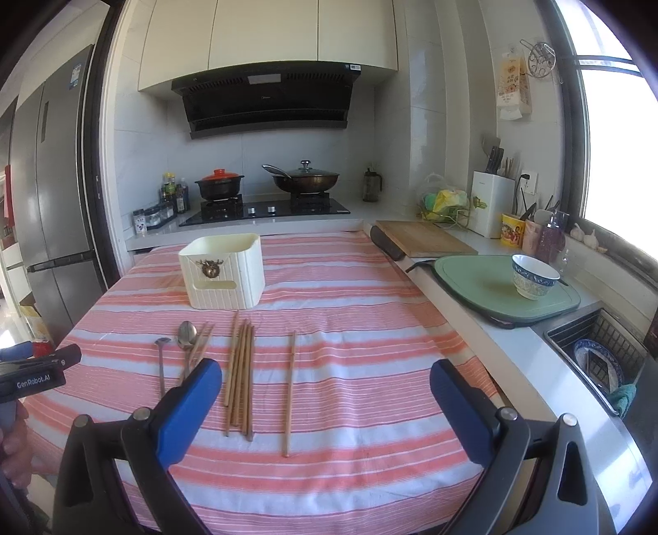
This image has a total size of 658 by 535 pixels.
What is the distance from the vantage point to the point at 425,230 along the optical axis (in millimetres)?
768

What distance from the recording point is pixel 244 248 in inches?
22.01

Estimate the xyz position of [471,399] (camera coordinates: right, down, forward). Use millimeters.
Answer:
(54, 42, 74)

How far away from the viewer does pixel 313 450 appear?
238 mm

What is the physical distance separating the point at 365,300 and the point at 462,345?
0.738 ft

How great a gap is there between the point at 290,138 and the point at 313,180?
18.58 inches

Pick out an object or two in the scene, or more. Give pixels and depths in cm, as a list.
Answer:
- blue-patterned bowl [534,280]: 34.8 cm
- holder [224,271]: 45.8 cm
- green cutting board [485,288]: 42.6 cm
- single chopstick [290,390]: 32.0 cm

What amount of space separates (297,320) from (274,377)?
145 millimetres

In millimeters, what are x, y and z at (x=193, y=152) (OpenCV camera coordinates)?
(-781, -789, 1208)

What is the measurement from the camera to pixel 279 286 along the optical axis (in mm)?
580

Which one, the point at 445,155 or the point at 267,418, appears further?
the point at 445,155

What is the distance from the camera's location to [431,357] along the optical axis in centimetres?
37.2

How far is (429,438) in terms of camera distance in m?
0.24

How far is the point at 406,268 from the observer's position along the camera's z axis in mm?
604

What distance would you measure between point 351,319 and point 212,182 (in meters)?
0.95

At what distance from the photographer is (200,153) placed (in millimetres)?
1222

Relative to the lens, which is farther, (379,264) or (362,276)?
(379,264)

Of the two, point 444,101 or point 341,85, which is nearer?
point 444,101
